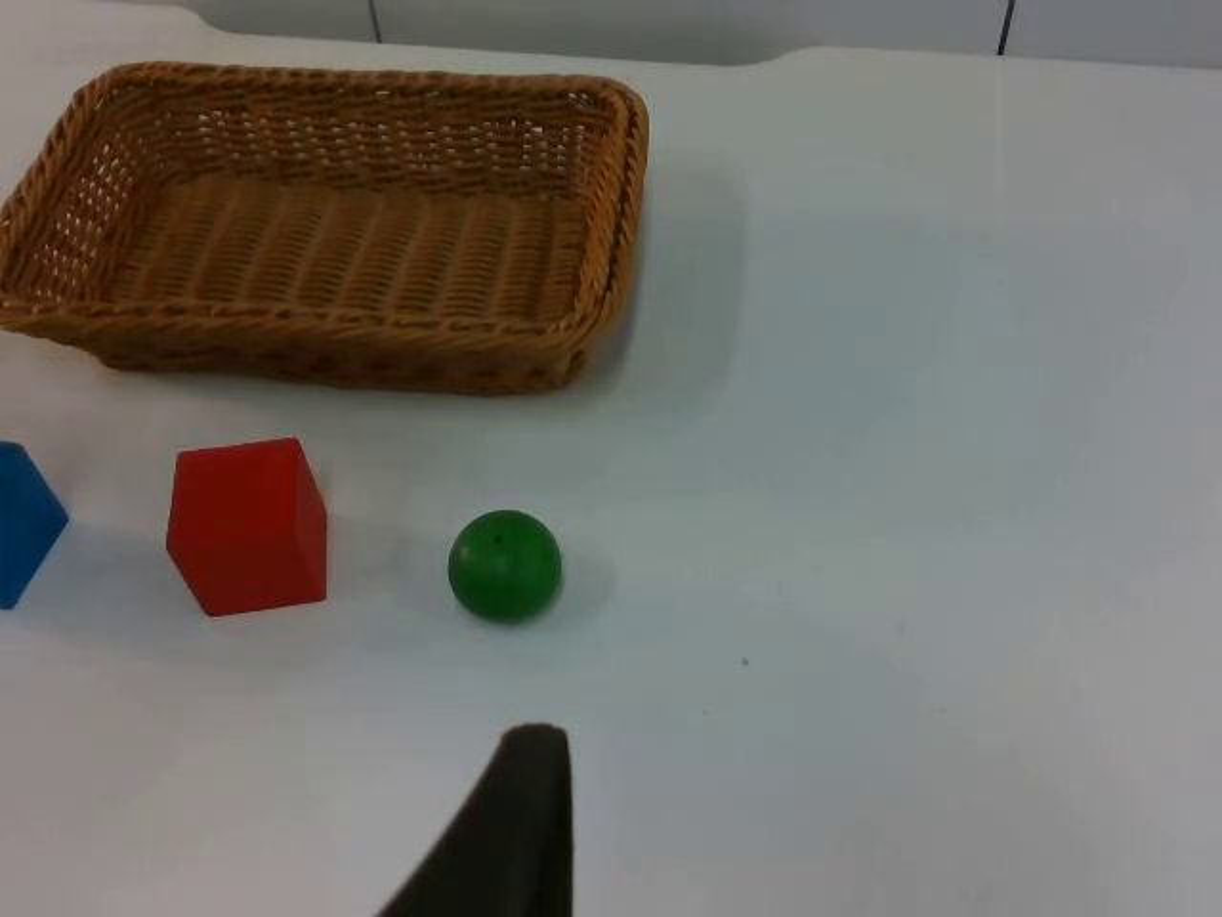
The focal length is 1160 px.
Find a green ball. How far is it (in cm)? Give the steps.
Position in the image: (505, 562)
Edge pixels: (447, 567), (562, 567)
Apparent span = 562 - 447 = 115 px
Physical span ≈ 4.4 cm
Distance = focal length × physical span / apparent span = 1160 × 4.4 / 115 = 44.4 cm
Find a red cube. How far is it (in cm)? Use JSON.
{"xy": [247, 528], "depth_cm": 43.4}
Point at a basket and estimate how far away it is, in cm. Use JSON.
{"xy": [325, 232], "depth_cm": 60.5}
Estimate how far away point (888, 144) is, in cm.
65.0
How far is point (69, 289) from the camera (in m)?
0.563
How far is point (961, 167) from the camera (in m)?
0.632
